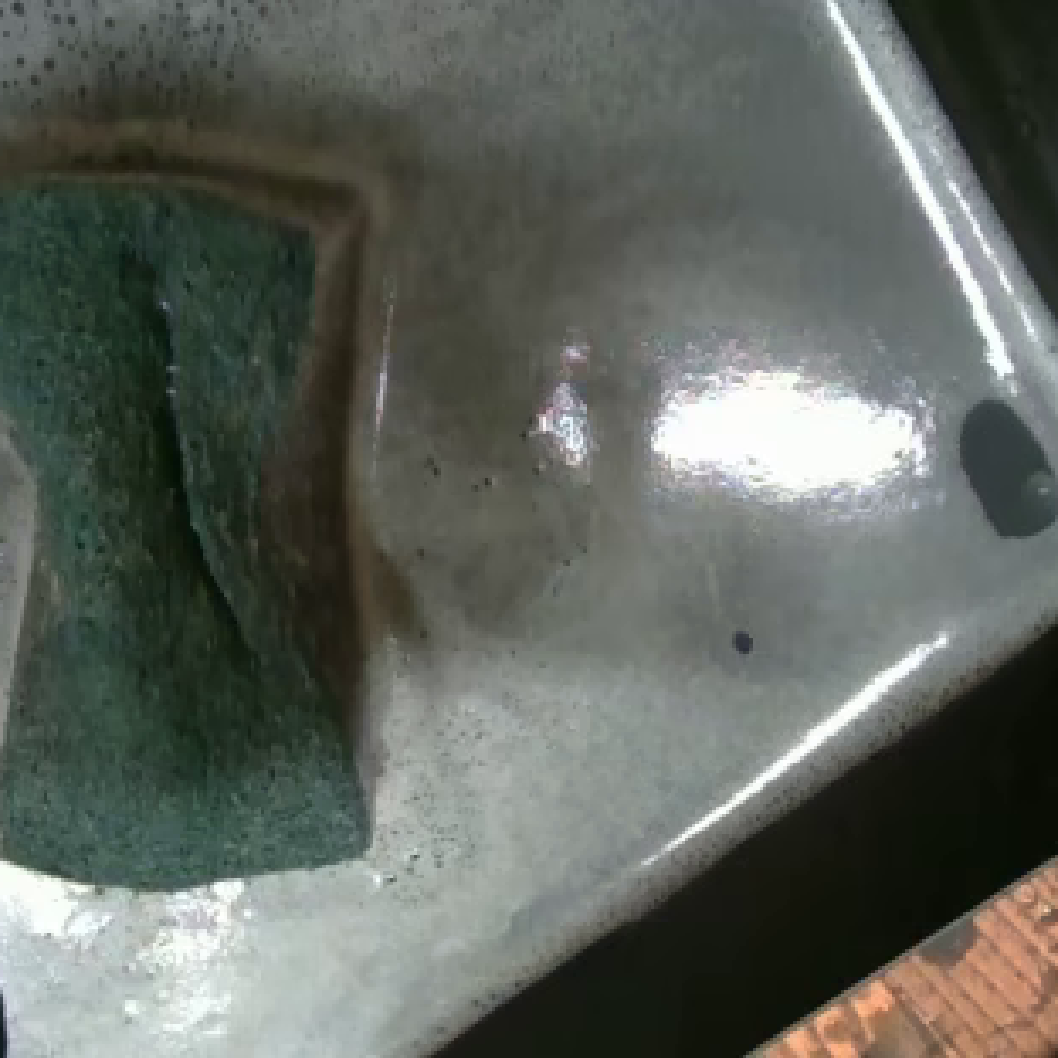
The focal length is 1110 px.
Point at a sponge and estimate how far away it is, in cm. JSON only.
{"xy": [113, 289], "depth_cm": 12.2}
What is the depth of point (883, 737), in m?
0.184
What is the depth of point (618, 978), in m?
0.185
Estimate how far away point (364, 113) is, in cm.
14.2
